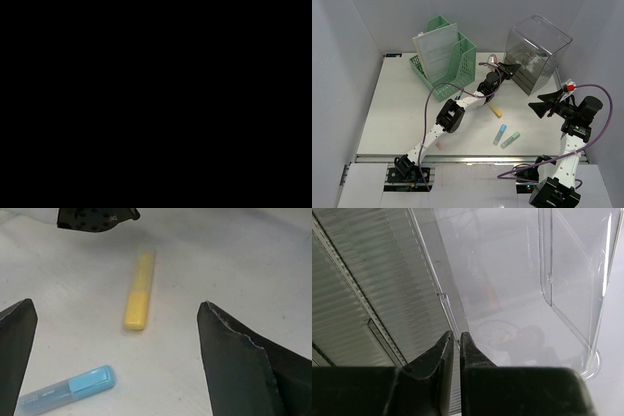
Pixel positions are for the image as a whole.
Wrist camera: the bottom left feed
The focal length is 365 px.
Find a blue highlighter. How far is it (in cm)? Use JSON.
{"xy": [67, 391], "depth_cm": 37.3}
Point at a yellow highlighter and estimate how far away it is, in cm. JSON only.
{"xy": [139, 289], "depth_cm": 42.3}
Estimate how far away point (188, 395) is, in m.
0.360
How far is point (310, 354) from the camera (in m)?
0.358
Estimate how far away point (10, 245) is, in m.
0.525
